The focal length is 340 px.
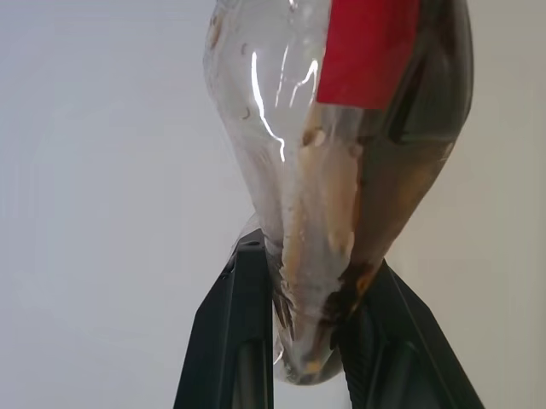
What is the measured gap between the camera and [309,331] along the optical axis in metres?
0.071

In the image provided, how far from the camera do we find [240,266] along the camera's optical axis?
71 millimetres

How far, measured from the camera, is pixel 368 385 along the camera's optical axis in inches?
2.53

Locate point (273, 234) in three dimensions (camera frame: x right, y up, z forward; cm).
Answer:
(0.0, -0.5, 6.6)

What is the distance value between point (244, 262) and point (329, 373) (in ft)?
0.124

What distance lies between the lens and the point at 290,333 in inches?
2.92

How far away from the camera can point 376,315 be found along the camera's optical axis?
0.062m

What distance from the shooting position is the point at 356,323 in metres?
0.066

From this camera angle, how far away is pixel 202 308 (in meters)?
0.065

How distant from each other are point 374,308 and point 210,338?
0.101 feet

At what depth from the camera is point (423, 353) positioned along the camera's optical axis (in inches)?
2.39

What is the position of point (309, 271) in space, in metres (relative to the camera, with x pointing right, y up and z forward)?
(0.007, -0.012, 0.063)

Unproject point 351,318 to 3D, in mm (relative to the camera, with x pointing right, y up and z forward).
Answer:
(16, -22, 68)

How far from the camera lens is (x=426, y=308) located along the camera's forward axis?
0.066 metres

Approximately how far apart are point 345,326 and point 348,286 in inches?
0.44
